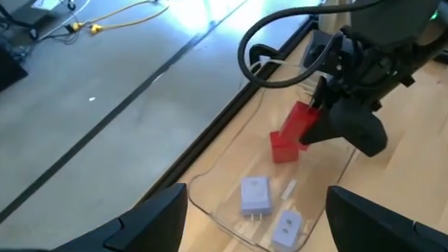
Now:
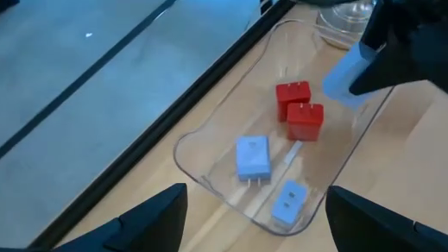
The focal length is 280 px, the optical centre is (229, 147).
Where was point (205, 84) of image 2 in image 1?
[209, 135]
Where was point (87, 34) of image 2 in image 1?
[90, 99]
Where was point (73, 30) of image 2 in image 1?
[77, 96]
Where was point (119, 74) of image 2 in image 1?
[120, 134]
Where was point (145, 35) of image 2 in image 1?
[144, 97]
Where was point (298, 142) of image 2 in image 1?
[293, 180]
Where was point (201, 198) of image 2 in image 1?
[215, 234]
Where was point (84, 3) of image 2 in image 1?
[87, 73]
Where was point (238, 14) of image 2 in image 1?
[228, 74]
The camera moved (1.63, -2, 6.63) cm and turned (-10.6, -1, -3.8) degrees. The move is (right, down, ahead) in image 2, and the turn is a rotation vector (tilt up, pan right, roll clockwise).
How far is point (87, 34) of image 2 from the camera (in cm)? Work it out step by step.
Same point in image 1: (90, 99)
Lens distortion: small
Corrected for the turn = (90, 99) rotated by (10.6, 1, 3.8) degrees = (94, 34)
Shift in x = 94 - 87 = 7 px, too small to triangulate
Depth: about 186.6 cm
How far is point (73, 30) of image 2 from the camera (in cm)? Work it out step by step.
Same point in image 1: (77, 96)
Lens distortion: small
Corrected for the turn = (77, 96) rotated by (10.6, 1, 3.8) degrees = (81, 30)
Shift in x = 81 - 73 = 8 px, too small to triangulate
Depth: about 190.3 cm
